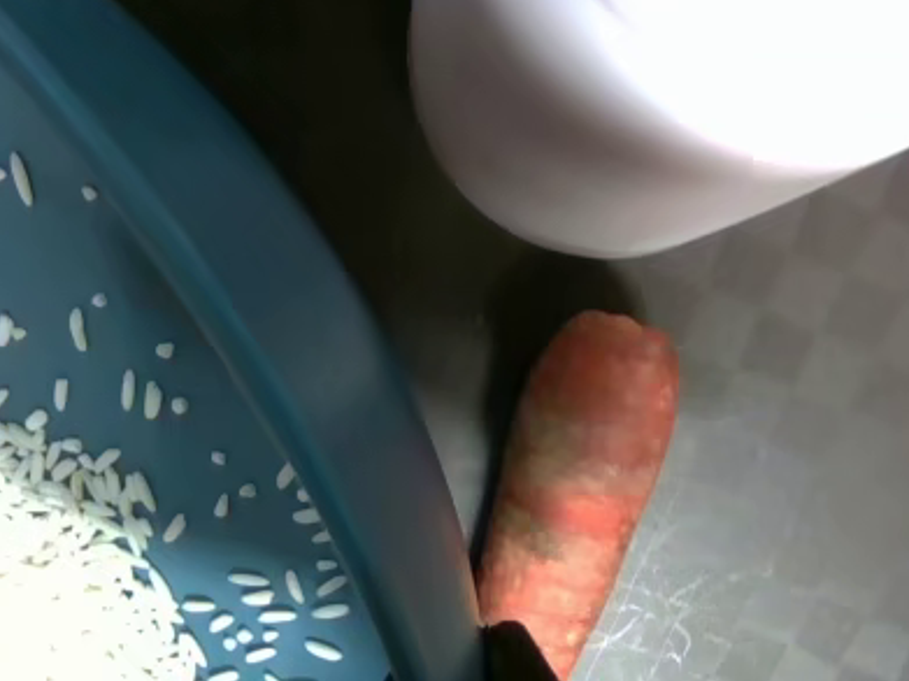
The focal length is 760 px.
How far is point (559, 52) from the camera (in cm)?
6.5
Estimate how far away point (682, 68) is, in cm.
6.2
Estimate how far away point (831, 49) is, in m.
0.061
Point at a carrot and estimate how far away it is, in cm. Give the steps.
Pixel: (598, 407)
Endpoints: (503, 468), (640, 514)
Span in pixels = √((640 - 503)² + (514 - 468)²) = 145 px
Actual span ≈ 2.6 cm
Distance = focal length · actual span / span in pixels = 760 · 2.6 / 145 = 13.6 cm
